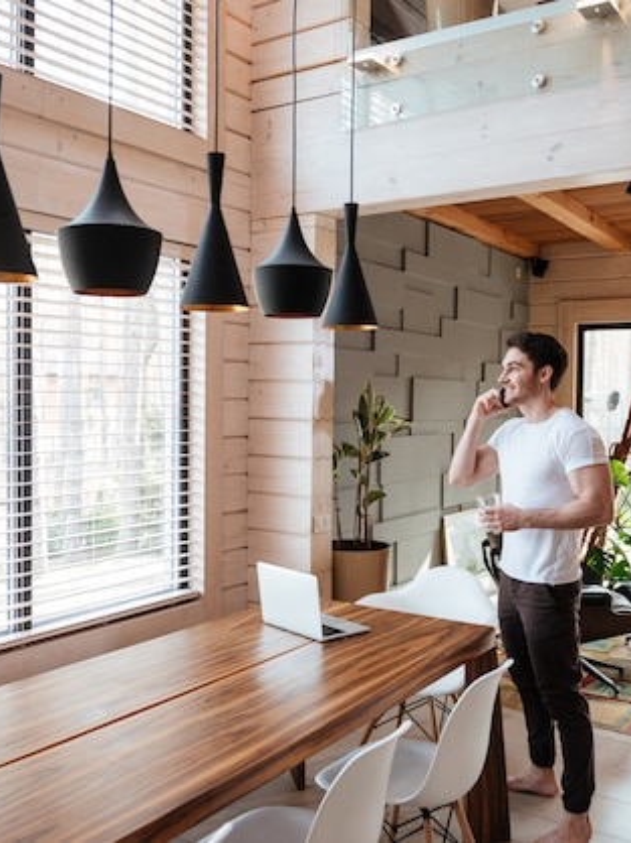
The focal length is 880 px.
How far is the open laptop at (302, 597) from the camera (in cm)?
279.7
